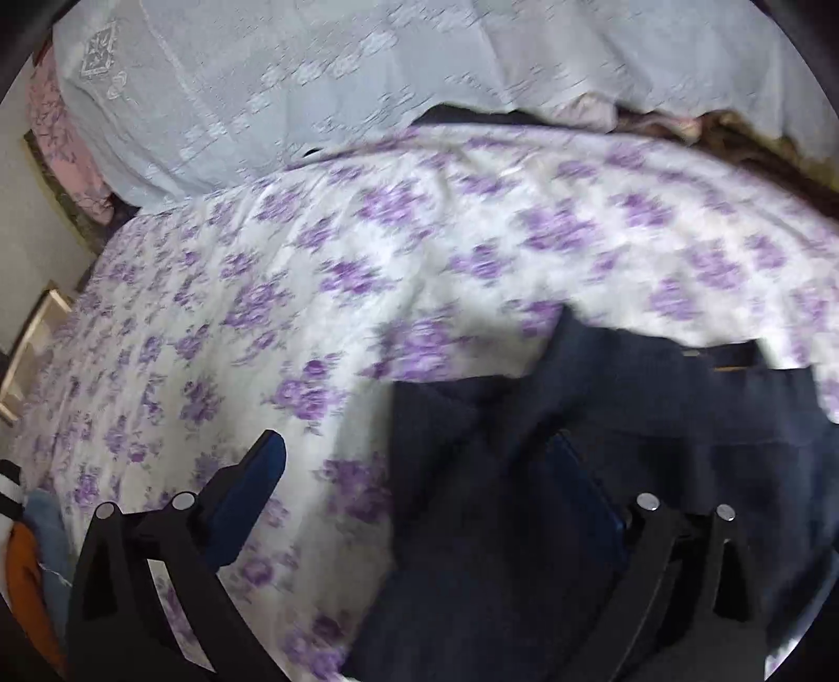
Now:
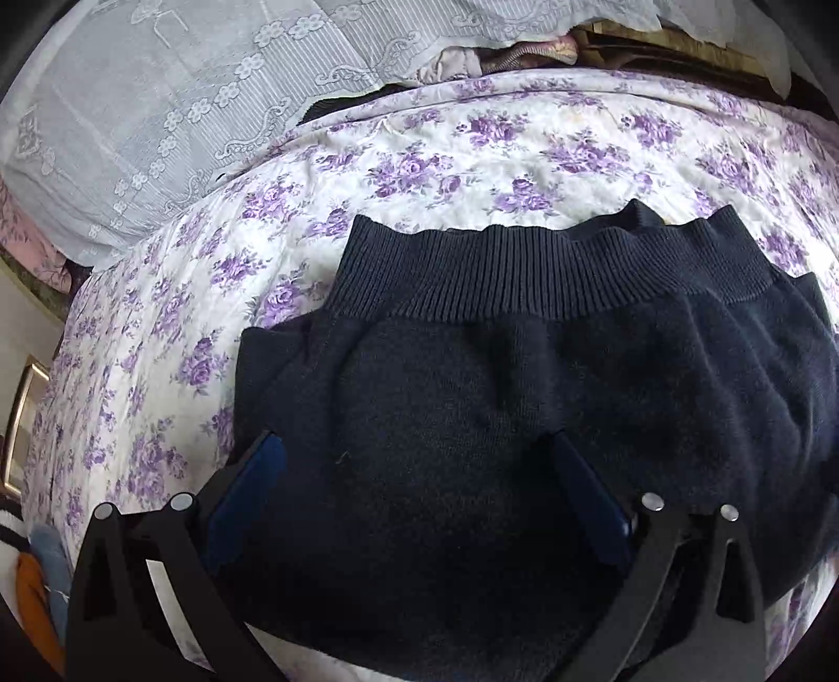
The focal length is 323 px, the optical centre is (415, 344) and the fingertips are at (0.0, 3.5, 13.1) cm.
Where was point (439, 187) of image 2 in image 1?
[595, 261]
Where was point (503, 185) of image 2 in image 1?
[654, 281]
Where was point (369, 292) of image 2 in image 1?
[563, 385]
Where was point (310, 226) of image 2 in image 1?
[453, 258]
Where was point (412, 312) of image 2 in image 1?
[604, 416]
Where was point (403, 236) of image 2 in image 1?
[602, 332]
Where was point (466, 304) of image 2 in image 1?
[654, 419]
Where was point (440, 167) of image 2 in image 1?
[593, 236]
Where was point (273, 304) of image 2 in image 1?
[417, 346]
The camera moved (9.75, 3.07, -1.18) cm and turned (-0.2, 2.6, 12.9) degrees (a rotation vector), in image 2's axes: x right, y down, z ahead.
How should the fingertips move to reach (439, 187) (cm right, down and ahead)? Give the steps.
In image 1: (595, 261)
Lens distortion: too large to triangulate
Estimated depth: about 24.0 cm
Right of the camera: about 2.0 cm
Down from the camera: about -12.8 cm
From the fingertips = (right, down, depth) - fingertips = (2.0, -12.8, 24.0) - (0.0, 3.5, 13.1) = (2.0, -16.3, 10.9) cm
Between the fingers? no
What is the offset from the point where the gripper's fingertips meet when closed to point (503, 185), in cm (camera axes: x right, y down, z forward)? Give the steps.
In image 1: (654, 281)
Lens distortion: too large to triangulate
Estimated depth: about 21.9 cm
Right of the camera: about 6.7 cm
Down from the camera: about -12.1 cm
From the fingertips = (right, down, depth) - fingertips = (6.7, -12.1, 21.9) - (0.0, 3.5, 13.1) = (6.7, -15.6, 8.8) cm
Between the fingers? no
